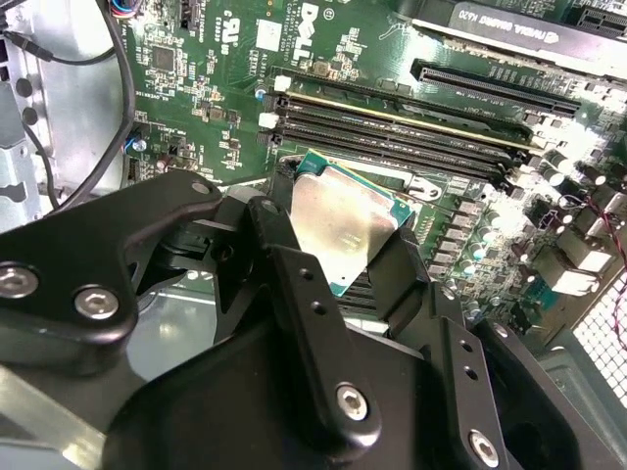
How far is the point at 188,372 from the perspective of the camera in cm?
6.5

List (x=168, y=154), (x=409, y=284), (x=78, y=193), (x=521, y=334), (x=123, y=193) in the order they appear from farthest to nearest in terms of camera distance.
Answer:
(x=521, y=334), (x=168, y=154), (x=78, y=193), (x=409, y=284), (x=123, y=193)

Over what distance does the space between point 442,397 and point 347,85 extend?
0.17m

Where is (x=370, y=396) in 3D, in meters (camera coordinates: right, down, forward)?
(0.010, 0.028, 0.067)

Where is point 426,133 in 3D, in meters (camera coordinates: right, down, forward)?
(0.065, -0.056, 0.220)

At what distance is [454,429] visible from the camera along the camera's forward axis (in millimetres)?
70

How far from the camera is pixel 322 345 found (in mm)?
72

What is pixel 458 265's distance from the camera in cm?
27.6

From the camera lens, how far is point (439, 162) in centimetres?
23.0

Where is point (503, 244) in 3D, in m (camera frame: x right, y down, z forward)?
(0.132, 0.008, 0.266)

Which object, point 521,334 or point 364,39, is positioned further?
point 521,334

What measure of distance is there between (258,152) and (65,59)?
0.12 metres

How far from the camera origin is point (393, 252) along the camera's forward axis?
0.14m

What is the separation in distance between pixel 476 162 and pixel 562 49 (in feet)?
0.32

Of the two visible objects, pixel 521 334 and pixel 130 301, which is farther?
pixel 521 334

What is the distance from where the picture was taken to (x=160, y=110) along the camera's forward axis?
218mm

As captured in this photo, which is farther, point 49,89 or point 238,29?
point 49,89

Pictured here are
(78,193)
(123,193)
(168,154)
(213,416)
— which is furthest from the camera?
(168,154)

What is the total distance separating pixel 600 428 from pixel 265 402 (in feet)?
0.80

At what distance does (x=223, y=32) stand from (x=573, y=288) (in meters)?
0.26

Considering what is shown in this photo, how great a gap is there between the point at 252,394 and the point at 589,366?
0.859 ft

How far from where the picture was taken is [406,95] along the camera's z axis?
21.1cm

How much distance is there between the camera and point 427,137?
0.731 feet
